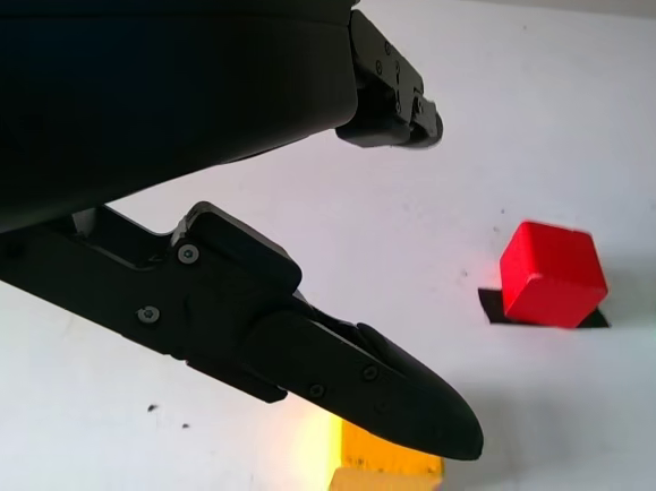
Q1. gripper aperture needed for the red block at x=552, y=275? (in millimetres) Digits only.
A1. 64

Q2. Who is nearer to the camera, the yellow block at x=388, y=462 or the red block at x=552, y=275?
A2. yellow block

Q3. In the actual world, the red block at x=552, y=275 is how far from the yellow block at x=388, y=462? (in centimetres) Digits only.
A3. 15

